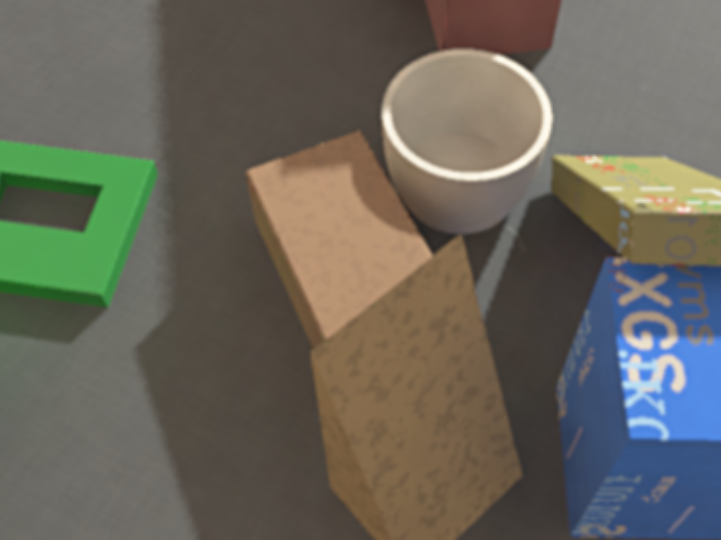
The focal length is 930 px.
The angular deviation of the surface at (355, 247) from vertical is 90 deg.
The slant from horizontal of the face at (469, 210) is 83 deg.
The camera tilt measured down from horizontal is 60 deg.
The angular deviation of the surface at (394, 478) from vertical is 21 deg.
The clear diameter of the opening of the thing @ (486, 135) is 5 centimeters.
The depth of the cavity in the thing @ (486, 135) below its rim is 4 centimeters.
